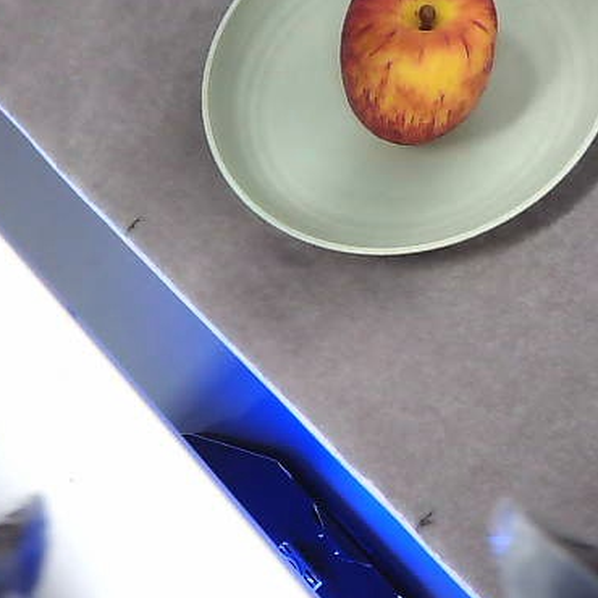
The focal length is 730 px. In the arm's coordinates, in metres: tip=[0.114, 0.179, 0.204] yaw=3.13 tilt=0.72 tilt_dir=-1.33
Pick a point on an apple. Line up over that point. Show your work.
Apple: at (416, 54)
Where the gripper would land: (366, 578)
Error right in the picture ~ 0.032 m
Error up in the picture ~ 0.208 m
Picture right, in the arm's axes = (cos(yaw), sin(yaw)) = (cos(3.13), sin(3.13)) = (-1.000, 0.012)
Picture up, in the arm's axes = (-sin(yaw), cos(yaw)) = (-0.012, -1.000)
Move = error right * picture right + error up * picture up = 0.032 * (-1.000, 0.012) + 0.208 * (-0.012, -1.000) = (-0.034, -0.208) m
Target = tip + move = (0.114, 0.179) + (-0.034, -0.208) = (0.080, -0.029) m
Length of the move = sqrt((-0.034)**2 + (-0.208)**2) = 0.211 m
Lined up before the move (within 0.02 m)? 0.211 >= 0.02, so no
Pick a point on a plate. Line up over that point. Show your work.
Plate: at (348, 191)
Where the gripper would land: (366, 578)
Error right in the picture ~ -0.004 m
Error up in the picture ~ 0.190 m
Picture right, in the arm's axes = (cos(yaw), sin(yaw)) = (cos(3.13), sin(3.13)) = (-1.000, 0.012)
Picture up, in the arm's axes = (-sin(yaw), cos(yaw)) = (-0.012, -1.000)
Move = error right * picture right + error up * picture up = -0.004 * (-1.000, 0.012) + 0.190 * (-0.012, -1.000) = (0.002, -0.190) m
Target = tip + move = (0.114, 0.179) + (0.002, -0.190) = (0.116, -0.011) m
Length of the move = sqrt(0.002**2 + (-0.190)**2) = 0.190 m
Lined up before the move (within 0.02 m)? 0.190 >= 0.02, so no
